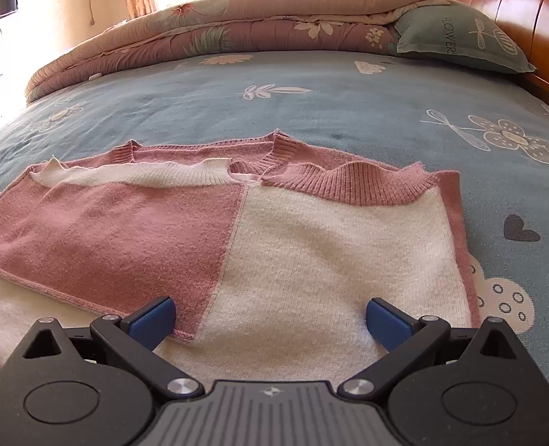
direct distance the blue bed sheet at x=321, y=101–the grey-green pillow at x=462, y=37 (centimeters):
56
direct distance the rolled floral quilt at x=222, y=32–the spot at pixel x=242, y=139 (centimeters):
71
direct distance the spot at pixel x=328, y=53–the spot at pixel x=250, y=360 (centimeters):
81
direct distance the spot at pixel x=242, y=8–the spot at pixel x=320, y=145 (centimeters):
75
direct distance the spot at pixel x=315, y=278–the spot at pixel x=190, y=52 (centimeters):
95
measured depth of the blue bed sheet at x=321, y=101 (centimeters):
40
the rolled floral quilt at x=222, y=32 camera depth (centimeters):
79
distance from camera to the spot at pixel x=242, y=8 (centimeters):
75
